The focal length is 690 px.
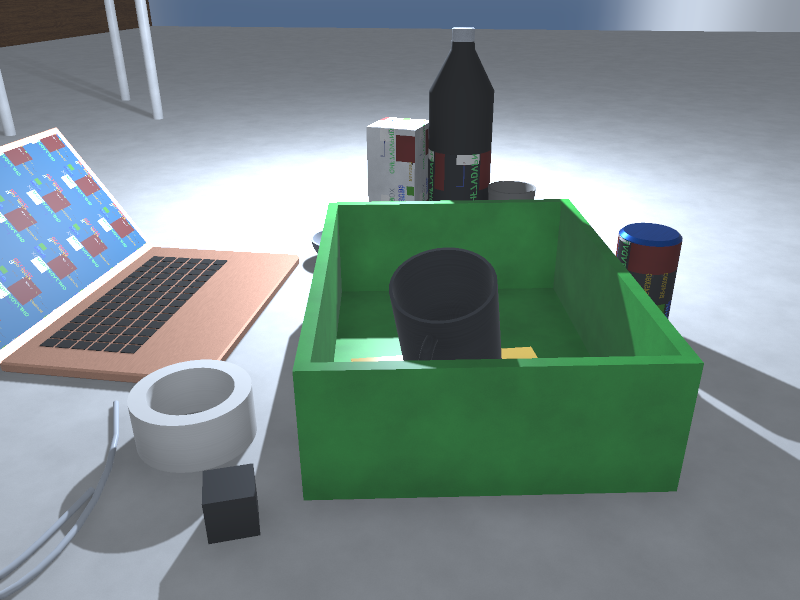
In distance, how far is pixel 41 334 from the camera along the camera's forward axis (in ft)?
2.56

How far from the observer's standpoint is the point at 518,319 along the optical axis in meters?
0.82

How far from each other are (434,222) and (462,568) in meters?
0.47

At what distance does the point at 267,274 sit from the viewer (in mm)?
928

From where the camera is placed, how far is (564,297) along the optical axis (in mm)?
849

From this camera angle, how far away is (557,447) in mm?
534

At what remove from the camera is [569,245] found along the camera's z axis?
821mm

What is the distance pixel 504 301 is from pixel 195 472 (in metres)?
0.44

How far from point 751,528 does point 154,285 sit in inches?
28.32

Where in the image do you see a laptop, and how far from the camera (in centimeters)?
[109,278], 91.7 centimeters

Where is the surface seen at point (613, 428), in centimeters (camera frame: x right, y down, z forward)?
(16.3, 9.8, 52.8)

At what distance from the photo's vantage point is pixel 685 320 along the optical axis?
825 millimetres

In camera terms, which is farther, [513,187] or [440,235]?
[513,187]

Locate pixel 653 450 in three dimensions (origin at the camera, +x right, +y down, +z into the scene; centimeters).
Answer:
(19.7, 11.7, 53.8)

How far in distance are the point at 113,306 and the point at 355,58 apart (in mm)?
2691

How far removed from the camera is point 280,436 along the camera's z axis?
0.62 meters

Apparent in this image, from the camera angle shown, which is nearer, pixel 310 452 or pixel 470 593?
pixel 470 593
